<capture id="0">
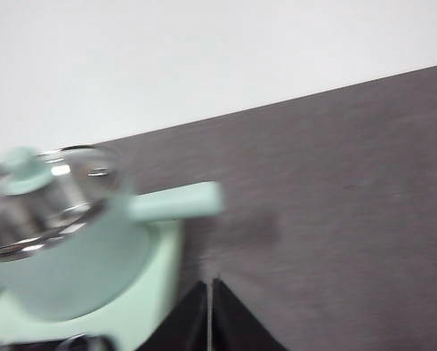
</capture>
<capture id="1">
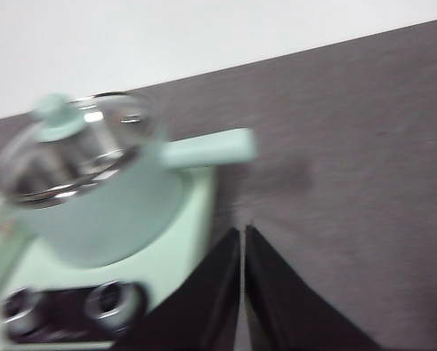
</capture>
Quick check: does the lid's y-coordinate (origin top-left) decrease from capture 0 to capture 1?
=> yes
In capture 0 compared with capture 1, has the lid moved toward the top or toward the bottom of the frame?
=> toward the bottom
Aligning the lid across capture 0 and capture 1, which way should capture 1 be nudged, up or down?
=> down
